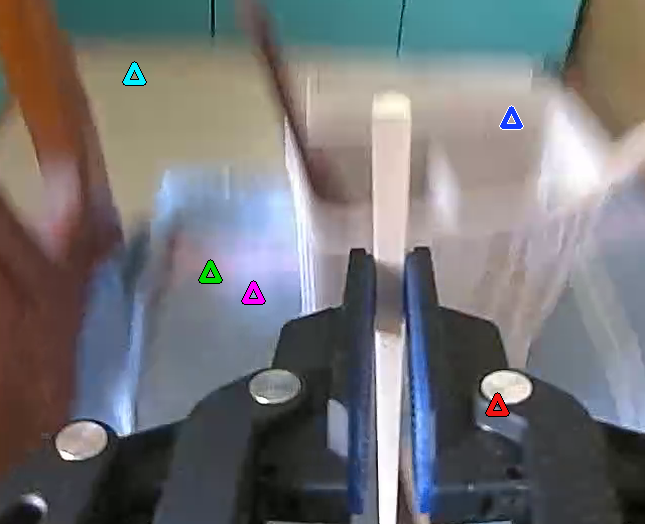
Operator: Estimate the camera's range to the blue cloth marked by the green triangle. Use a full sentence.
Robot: The distance from the camera to the blue cloth marked by the green triangle is 39.5 cm.
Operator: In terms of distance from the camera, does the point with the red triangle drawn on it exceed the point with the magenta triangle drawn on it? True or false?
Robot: false
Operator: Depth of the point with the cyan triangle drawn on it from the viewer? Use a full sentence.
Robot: The point with the cyan triangle drawn on it has a depth from the camera of 128.1 cm.
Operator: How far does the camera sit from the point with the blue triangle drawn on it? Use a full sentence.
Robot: Looking through the camera, the point with the blue triangle drawn on it is about 30.1 cm away.
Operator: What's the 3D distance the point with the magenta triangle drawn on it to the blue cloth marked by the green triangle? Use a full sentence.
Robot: Taking depth into account, the point with the magenta triangle drawn on it and the blue cloth marked by the green triangle are 3.2 cm apart.
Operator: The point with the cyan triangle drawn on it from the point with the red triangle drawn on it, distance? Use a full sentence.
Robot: A straight line from the point with the cyan triangle drawn on it to the point with the red triangle drawn on it would be 134.7 cm long.
